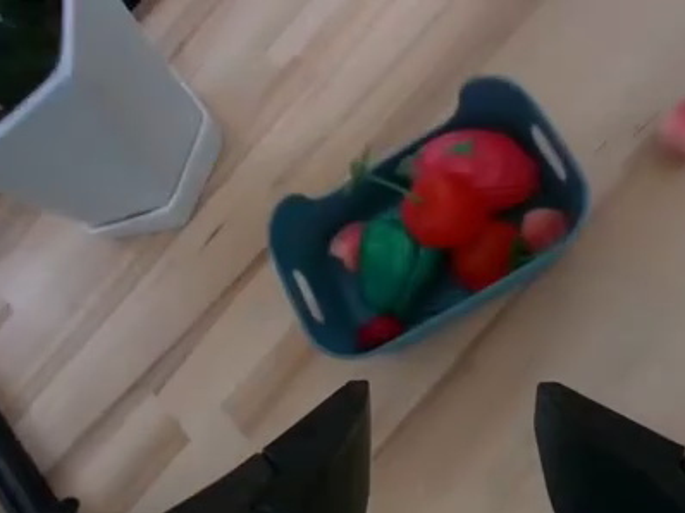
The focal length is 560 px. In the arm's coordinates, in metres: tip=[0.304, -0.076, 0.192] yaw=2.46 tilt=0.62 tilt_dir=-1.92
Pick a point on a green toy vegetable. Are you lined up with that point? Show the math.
Green toy vegetable: at (396, 264)
Going straight down, the gripper lands at: (509, 436)
Error right in the picture ≈ -0.052 m
Error up in the picture ≈ 0.088 m
Picture right, in the arm's axes = (cos(yaw), sin(yaw)) = (cos(2.46), sin(2.46)) = (-0.777, 0.630)
Picture up, in the arm's axes = (-sin(yaw), cos(yaw)) = (-0.630, -0.777)
Move = error right · picture right + error up · picture up = -0.052 · (-0.777, 0.630) + 0.088 · (-0.630, -0.777) = (-0.015, -0.101) m
Goal = tip + move = (0.304, -0.076) + (-0.015, -0.101) = (0.289, -0.177) m
Distance to move = √((-0.015)² + (-0.101)²) = 0.102 m
Lined up (within 0.02 m)? 0.102 ≥ 0.02, so no
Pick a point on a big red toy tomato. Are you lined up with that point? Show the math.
Big red toy tomato: at (477, 166)
Going straight down, the gripper lands at: (509, 436)
Error right in the picture ≈ -0.007 m
Error up in the picture ≈ 0.134 m
Picture right, in the arm's axes = (cos(yaw), sin(yaw)) = (cos(2.46), sin(2.46)) = (-0.777, 0.630)
Picture up, in the arm's axes = (-sin(yaw), cos(yaw)) = (-0.630, -0.777)
Move = error right · picture right + error up · picture up = -0.007 · (-0.777, 0.630) + 0.134 · (-0.630, -0.777) = (-0.079, -0.109) m
Goal = tip + move = (0.304, -0.076) + (-0.079, -0.109) = (0.225, -0.185) m
Distance to move = √((-0.079)² + (-0.109)²) = 0.135 m
Lined up (within 0.02 m)? 0.135 ≥ 0.02, so no
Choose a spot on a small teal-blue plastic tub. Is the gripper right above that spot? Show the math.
Small teal-blue plastic tub: at (429, 221)
Going straight down, the gripper lands at: (509, 436)
Error right in the picture ≈ -0.031 m
Error up in the picture ≈ 0.101 m
Picture right, in the arm's axes = (cos(yaw), sin(yaw)) = (cos(2.46), sin(2.46)) = (-0.777, 0.630)
Picture up, in the arm's axes = (-sin(yaw), cos(yaw)) = (-0.630, -0.777)
Move = error right · picture right + error up · picture up = -0.031 · (-0.777, 0.630) + 0.101 · (-0.630, -0.777) = (-0.040, -0.098) m
Goal = tip + move = (0.304, -0.076) + (-0.040, -0.098) = (0.264, -0.174) m
Distance to move = √((-0.040)² + (-0.098)²) = 0.106 m
Lined up (within 0.02 m)? 0.106 ≥ 0.02, so no
